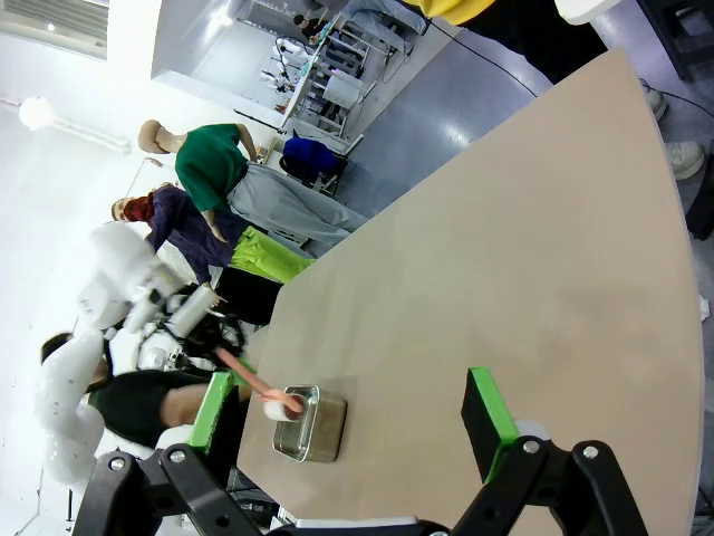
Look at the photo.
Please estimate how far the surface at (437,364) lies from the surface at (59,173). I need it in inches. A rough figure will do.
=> 207 inches.
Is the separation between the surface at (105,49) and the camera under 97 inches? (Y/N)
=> N.
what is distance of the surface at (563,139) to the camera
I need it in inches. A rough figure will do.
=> 15 inches.
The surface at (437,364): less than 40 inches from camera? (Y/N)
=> Y.
